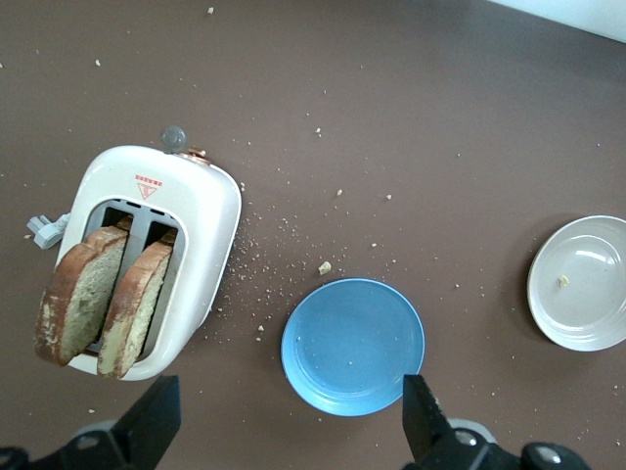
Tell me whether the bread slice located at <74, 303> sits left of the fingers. Yes.
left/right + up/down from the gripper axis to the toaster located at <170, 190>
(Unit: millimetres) 120 to the left, then 90 up
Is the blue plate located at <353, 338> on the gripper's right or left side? right
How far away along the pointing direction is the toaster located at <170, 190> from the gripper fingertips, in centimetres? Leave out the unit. 18.1
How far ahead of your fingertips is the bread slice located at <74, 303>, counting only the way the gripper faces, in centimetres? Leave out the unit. 12.1
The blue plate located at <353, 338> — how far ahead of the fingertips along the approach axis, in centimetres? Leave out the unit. 36.1
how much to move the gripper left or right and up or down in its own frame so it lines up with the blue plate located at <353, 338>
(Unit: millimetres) 62 to the right, then 109 down
